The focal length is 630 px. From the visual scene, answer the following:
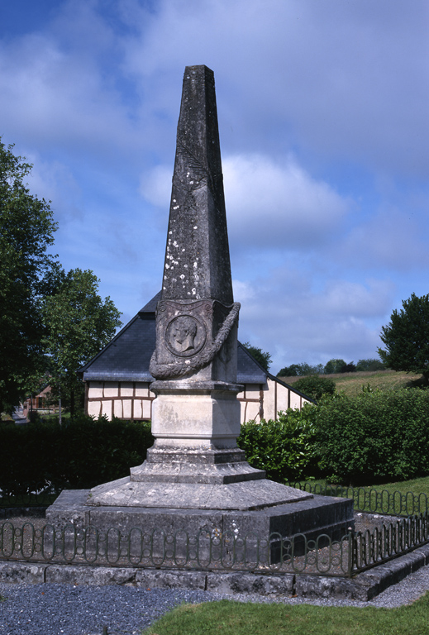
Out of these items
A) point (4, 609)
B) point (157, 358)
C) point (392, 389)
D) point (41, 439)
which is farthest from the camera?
point (392, 389)

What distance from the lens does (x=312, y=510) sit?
20.9ft

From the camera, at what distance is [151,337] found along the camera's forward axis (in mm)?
21750

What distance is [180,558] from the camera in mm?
5695

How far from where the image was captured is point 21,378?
85.4ft

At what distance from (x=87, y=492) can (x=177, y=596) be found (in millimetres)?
2672

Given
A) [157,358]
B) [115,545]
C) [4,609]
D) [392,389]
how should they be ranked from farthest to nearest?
[392,389] → [157,358] → [115,545] → [4,609]

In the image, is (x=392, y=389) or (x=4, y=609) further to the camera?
(x=392, y=389)

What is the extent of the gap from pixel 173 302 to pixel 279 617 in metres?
3.59

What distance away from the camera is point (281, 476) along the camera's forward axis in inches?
560

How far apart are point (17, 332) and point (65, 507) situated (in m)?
19.7

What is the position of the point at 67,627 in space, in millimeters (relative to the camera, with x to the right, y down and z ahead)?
(-1003, 2109, 4305)

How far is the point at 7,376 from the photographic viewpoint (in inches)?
1044

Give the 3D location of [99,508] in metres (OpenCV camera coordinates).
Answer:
(-1.13, 1.87, 6.21)

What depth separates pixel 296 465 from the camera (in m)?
14.0

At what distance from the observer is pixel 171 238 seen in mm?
7309

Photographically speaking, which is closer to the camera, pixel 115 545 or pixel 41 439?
pixel 115 545

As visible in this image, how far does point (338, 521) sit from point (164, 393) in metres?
2.40

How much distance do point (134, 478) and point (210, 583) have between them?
72.5 inches

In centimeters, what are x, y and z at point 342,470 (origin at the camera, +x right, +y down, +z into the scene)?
(279, 334, 1377)

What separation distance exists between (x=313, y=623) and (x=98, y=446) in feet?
27.9

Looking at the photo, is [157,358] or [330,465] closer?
[157,358]

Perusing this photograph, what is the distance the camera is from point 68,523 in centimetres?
593
